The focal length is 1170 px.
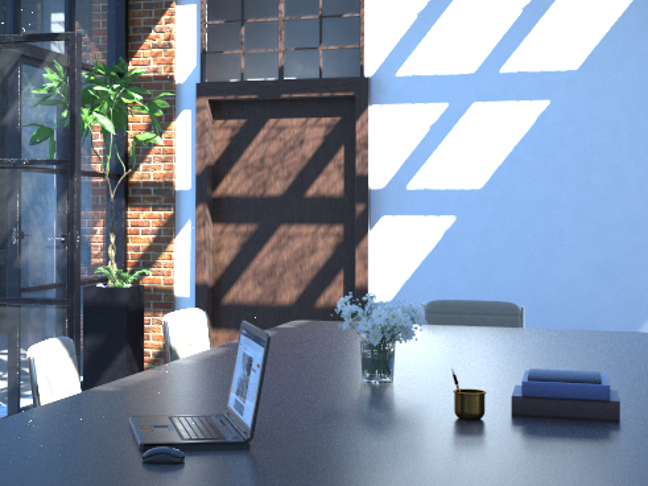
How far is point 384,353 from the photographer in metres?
4.04

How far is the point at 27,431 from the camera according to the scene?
304 cm

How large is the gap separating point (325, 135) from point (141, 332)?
2219 millimetres

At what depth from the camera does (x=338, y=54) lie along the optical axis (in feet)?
29.7

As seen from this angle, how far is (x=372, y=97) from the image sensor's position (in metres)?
9.06

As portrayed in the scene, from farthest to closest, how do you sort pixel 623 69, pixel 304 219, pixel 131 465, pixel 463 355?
1. pixel 304 219
2. pixel 623 69
3. pixel 463 355
4. pixel 131 465

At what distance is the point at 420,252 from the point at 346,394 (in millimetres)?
5264

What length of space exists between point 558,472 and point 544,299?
619cm

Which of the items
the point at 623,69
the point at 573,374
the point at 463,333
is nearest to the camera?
the point at 573,374

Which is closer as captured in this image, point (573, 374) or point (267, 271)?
point (573, 374)

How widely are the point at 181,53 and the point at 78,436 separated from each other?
675 centimetres

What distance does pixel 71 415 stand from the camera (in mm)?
3297

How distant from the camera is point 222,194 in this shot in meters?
9.41

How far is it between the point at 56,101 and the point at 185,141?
262cm

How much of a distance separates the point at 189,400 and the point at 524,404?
1.00 meters

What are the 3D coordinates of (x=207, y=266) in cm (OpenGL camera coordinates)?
(-93, -19, -933)

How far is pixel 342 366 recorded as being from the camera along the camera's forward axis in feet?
14.7

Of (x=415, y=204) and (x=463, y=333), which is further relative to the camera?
(x=415, y=204)

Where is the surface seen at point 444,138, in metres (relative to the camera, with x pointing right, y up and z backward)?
(0.90, 0.79, -8.94)

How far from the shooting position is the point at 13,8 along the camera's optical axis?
7.70 m

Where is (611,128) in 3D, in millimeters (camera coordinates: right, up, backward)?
(2059, 826, -8665)

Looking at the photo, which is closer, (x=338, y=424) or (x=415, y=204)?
(x=338, y=424)

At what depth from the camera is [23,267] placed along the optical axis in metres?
6.91
